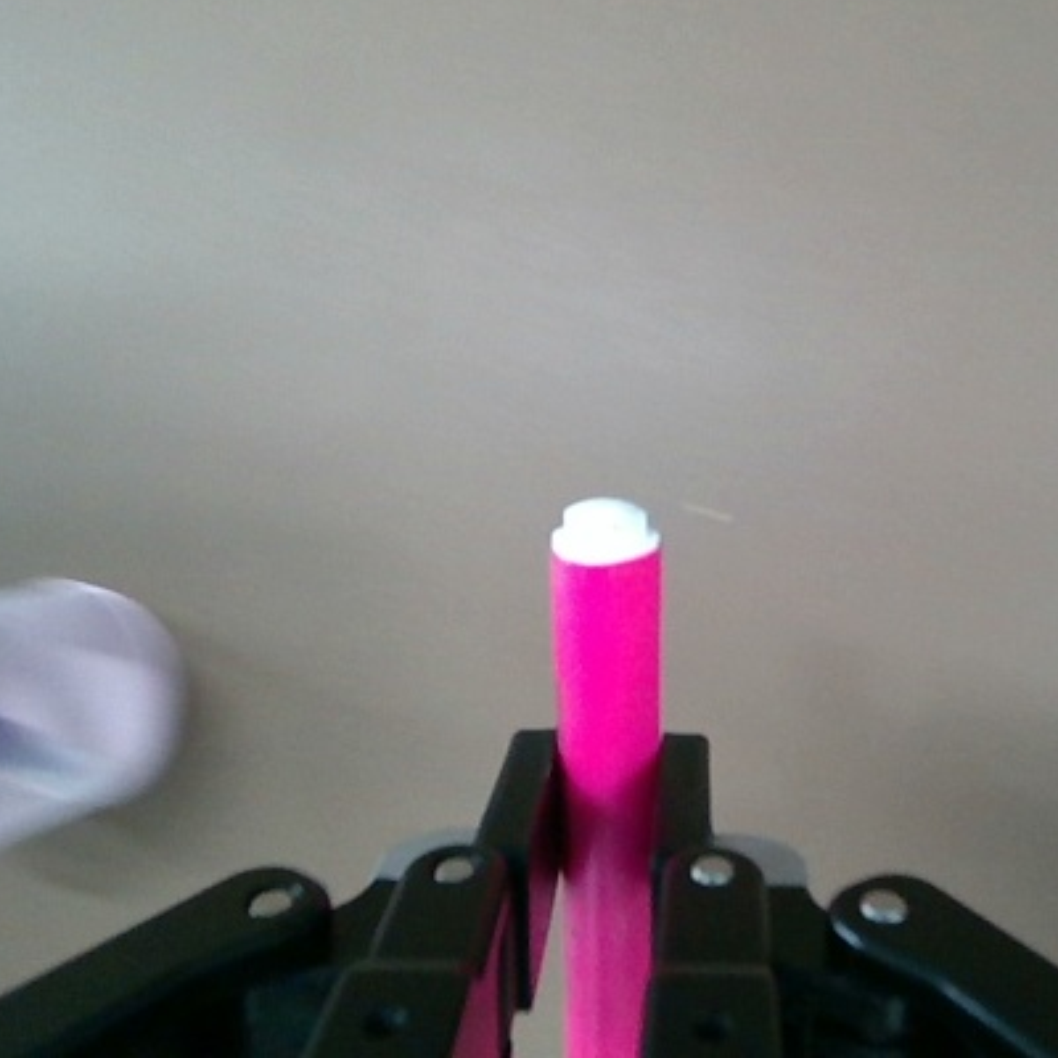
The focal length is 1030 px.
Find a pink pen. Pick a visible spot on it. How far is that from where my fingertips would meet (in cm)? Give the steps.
Where the fingertips would meet: at (616, 800), depth: about 16.4 cm
Pink pen: at (604, 575), depth: about 13.2 cm
Forward = object depth - fingertip depth = 13.2 - 16.4 = -3.2 cm
Right of the fingertips: about 0.1 cm
Down from the fingertips: about -4.1 cm
Distance = sqrt(forward^2 + right^2 + down^2) = sqrt((-3.2)^2 + 0.1^2 + (-4.1)^2) = 5.2 cm
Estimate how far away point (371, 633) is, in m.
0.37
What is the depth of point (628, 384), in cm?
35.5
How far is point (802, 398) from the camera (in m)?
0.34
